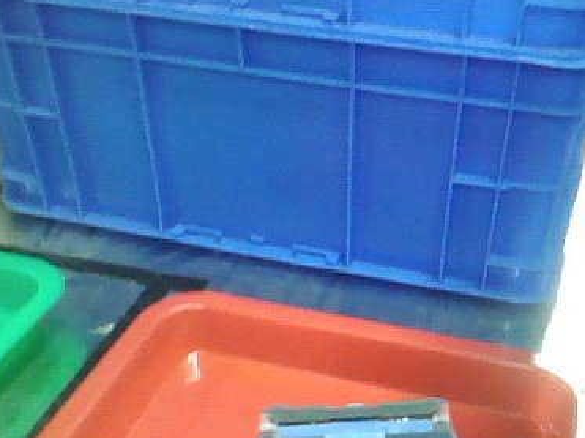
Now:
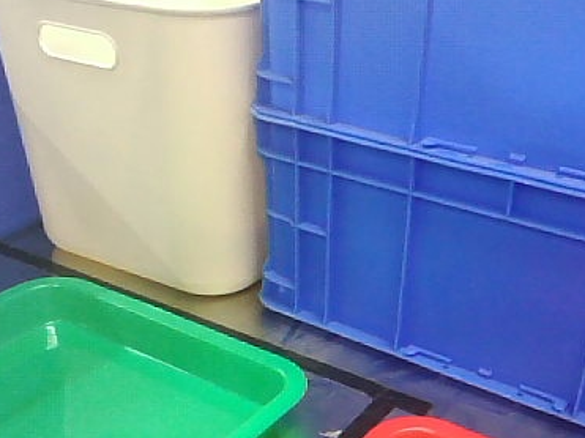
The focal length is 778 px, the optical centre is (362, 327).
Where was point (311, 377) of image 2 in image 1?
[71, 275]
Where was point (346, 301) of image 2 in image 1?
[98, 188]
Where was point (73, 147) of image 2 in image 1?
out of view
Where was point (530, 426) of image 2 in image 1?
[309, 283]
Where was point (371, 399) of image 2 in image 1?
[143, 287]
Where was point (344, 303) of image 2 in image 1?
[97, 191]
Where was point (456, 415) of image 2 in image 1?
[234, 286]
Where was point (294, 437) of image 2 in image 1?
[64, 340]
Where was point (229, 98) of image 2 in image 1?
out of view
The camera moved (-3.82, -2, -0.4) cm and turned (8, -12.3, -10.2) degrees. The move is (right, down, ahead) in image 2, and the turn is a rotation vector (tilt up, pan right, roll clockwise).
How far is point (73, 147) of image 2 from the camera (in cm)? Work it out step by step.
In image 1: out of view, so can't triangulate
Estimated depth ≈ 63.3 cm
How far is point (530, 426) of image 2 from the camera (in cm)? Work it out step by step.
In image 1: (309, 283)
Lens distortion: small
Corrected for the turn = (309, 283) rotated by (-8, 12.3, 10.2) degrees = (475, 398)
Disparity in x = 475 - 530 = -55 px
Pixels from centre = 475 - 362 = 113 px
Depth = (focal length * move right - pixels from centre * move ahead) / disparity = (778 * (-3.82) - 113 * (-0.4)) / (-55) = (-2971.96 - (-45.2)) / (-55) = -2926.76 / (-55) = 53.2 cm
